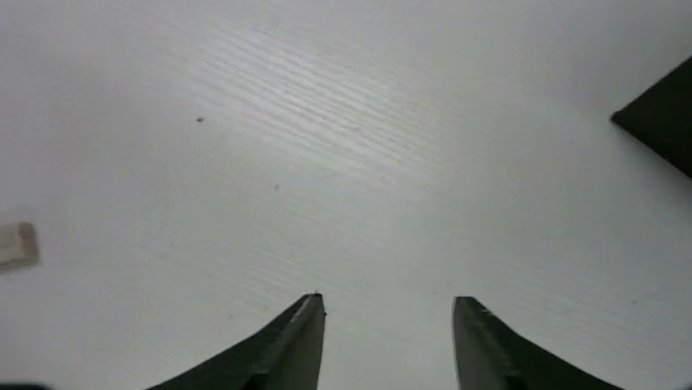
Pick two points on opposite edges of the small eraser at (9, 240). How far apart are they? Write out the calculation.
Real size ≈ 2.2 cm
Edges: (8, 225), (13, 265)
Size in pixels = √((13 - 8)² + (265 - 225)²) = 40 px
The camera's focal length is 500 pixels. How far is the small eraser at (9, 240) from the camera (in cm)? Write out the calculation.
Distance = focal length × real size / size in pixels = 500 × 2.2 / 40 = 27.5 cm
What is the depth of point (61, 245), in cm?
27.4
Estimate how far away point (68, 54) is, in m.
0.282
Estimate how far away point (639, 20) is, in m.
0.269
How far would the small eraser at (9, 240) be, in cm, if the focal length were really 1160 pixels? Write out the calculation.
Distance = focal length × real size / size in pixels = 1160 × 2.2 / 40 = 63.8 cm
